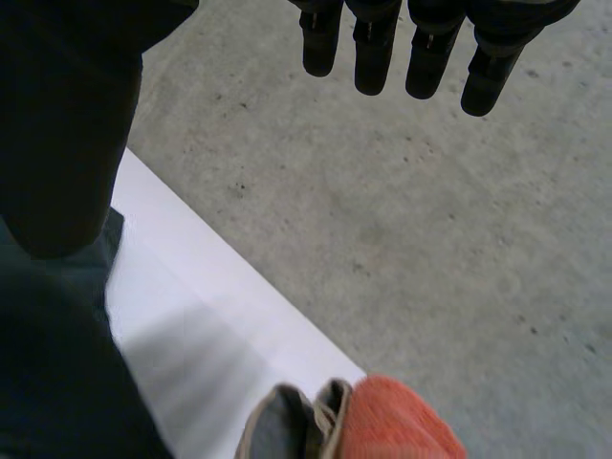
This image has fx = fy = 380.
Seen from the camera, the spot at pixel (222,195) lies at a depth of 56.0 centimeters.
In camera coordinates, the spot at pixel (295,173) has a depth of 53.7 centimeters.
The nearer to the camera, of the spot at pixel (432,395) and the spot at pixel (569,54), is the spot at pixel (569,54).
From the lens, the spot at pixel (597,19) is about 45.2 centimeters away.
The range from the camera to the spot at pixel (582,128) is 46.6 centimeters.
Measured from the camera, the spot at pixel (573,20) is 45.7 centimeters away.
